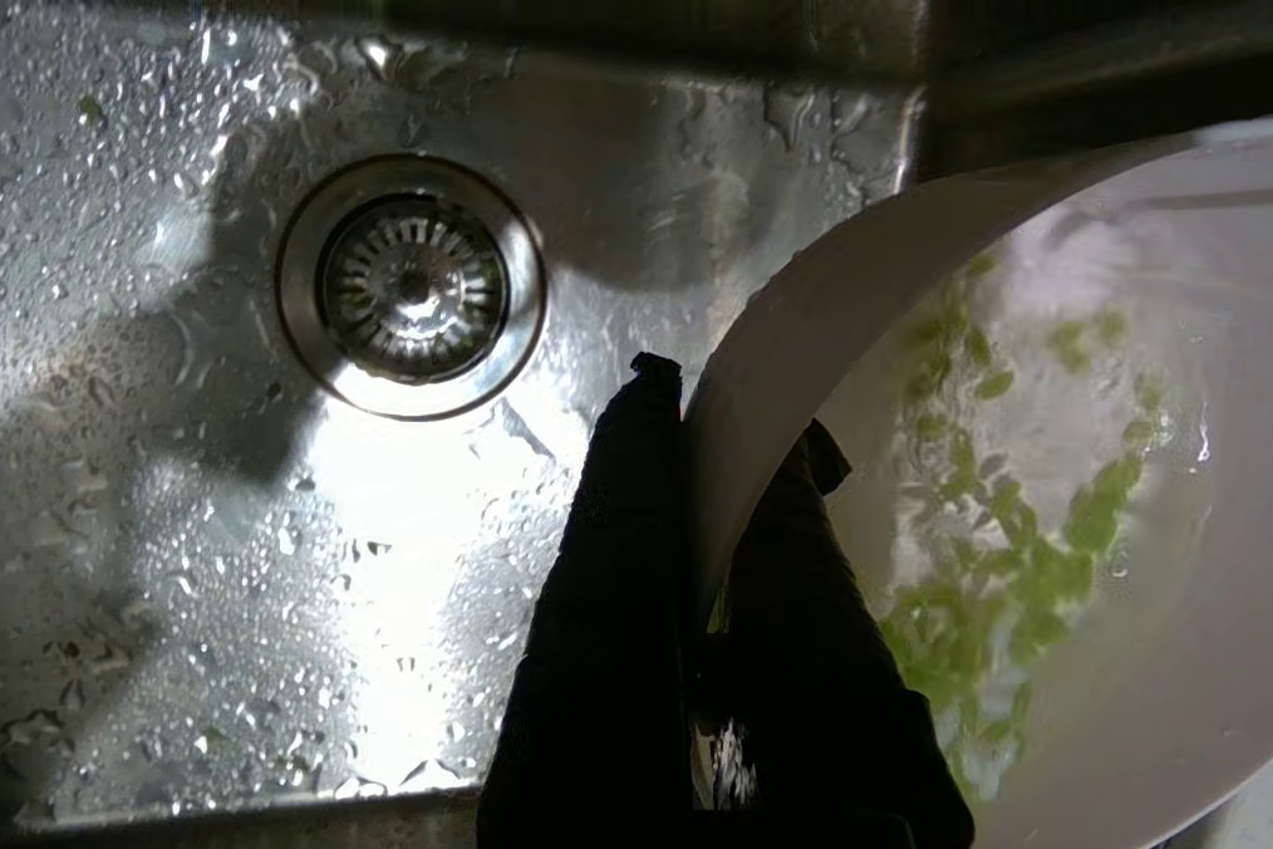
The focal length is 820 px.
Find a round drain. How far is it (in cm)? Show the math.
Pixel: (411, 261)
Opposite edges: (279, 288), (542, 288)
Apparent size = 542 - 279 = 263 px
True size ≈ 12.0 cm
Distance = focal length × true size / apparent size = 820 × 12.0 / 263 = 37.4 cm
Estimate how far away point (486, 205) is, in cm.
38.0
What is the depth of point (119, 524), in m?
0.381
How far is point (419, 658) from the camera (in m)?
0.436
